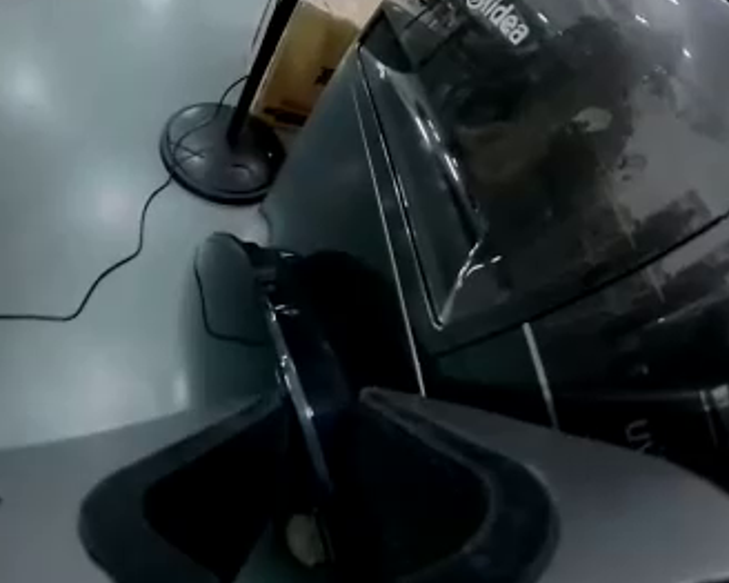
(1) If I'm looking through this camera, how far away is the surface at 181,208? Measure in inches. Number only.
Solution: 31.5
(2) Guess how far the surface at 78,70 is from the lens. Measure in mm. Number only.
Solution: 706
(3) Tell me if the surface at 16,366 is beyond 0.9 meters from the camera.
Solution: no
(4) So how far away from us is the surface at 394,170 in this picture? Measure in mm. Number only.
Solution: 139
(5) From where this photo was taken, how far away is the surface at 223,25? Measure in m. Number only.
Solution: 1.178
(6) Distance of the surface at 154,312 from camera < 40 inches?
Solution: yes
